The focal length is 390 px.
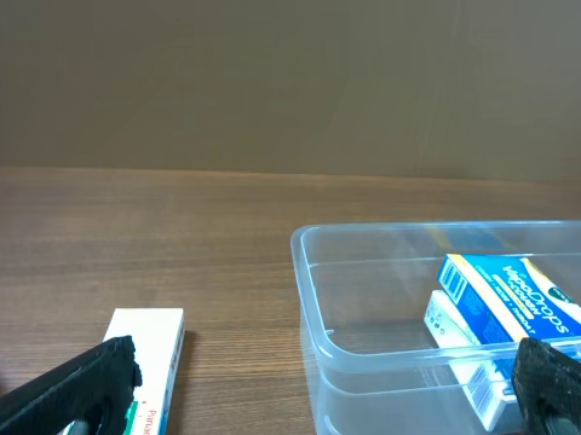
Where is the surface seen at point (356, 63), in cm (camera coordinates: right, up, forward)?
(9.2, 21.4, 53.9)

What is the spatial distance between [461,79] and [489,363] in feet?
1.553

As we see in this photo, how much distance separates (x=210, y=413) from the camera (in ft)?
0.885

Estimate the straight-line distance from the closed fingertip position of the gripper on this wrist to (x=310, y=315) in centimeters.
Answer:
12.3

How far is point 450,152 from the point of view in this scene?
616 mm

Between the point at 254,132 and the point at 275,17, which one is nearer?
the point at 275,17

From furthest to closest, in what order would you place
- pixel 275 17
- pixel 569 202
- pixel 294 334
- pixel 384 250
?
pixel 569 202 → pixel 275 17 → pixel 294 334 → pixel 384 250

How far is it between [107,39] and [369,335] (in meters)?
0.479

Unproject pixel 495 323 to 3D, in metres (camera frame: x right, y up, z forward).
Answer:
(0.137, -0.071, 0.249)

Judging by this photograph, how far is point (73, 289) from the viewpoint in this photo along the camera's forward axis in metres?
0.374

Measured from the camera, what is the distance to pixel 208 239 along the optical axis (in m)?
0.453

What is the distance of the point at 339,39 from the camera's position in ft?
1.713

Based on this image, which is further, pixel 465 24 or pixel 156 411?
pixel 465 24

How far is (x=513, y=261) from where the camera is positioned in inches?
12.15

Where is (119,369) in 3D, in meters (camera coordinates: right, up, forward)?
(-0.038, -0.034, 0.092)

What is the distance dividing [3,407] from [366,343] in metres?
0.293

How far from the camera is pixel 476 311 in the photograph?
10.62 inches

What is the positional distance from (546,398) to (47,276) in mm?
420

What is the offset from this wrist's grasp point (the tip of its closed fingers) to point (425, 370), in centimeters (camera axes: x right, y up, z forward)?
(6.2, -4.6, 10.5)

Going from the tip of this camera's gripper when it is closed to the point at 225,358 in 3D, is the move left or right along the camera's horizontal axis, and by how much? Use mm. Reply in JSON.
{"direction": "left", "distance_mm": 58}

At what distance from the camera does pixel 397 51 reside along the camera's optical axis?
1.746 ft

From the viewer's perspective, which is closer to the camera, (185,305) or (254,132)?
(185,305)

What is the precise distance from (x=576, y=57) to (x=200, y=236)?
59.3 centimetres

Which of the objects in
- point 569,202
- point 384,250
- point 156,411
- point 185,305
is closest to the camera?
point 156,411

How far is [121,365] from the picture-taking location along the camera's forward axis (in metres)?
0.093

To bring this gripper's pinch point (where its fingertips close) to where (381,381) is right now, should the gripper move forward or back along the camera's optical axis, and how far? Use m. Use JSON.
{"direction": "forward", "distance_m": 0.108}

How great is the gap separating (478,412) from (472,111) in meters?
0.480
